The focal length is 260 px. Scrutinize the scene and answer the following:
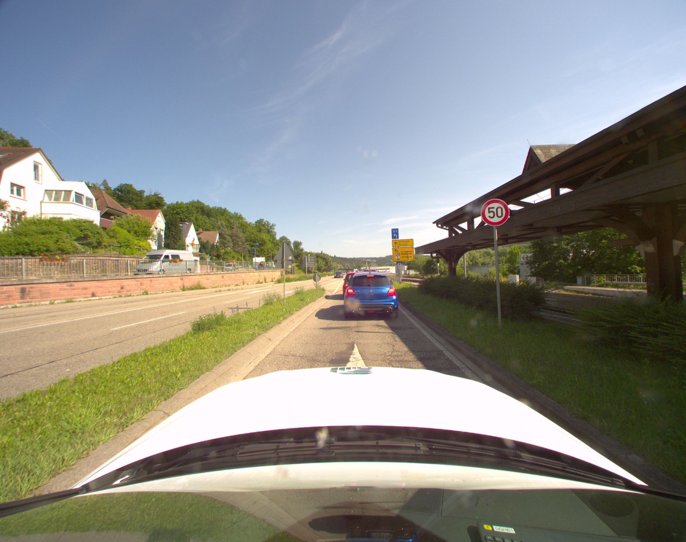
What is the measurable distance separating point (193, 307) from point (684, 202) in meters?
15.7

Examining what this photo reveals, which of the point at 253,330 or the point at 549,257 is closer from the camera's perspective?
the point at 253,330

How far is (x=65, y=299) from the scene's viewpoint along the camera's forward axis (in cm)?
1306

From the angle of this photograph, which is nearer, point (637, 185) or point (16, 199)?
point (637, 185)

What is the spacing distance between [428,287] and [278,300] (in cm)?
750

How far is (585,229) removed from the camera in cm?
848

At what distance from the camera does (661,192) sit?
14.4 feet

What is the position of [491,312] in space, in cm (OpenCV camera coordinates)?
(419, 125, 750)

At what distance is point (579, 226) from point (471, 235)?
122 inches

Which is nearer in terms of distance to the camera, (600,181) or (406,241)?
(600,181)

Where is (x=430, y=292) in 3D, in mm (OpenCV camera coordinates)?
(4271, 1165, 13299)

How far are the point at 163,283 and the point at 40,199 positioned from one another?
1883 cm

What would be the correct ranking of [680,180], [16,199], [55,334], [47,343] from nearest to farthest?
[680,180]
[47,343]
[55,334]
[16,199]

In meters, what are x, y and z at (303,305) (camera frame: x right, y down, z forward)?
(-1.78, 1.43, 10.34)

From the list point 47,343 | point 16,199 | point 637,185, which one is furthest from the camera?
point 16,199

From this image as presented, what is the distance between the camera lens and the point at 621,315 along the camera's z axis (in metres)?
3.87

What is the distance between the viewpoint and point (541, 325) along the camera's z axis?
584 centimetres

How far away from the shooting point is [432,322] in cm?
693

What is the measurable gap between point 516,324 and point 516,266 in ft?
228

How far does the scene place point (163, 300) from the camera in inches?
570

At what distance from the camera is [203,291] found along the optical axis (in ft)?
62.6

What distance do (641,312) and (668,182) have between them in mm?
1956

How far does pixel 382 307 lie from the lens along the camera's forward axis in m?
7.89
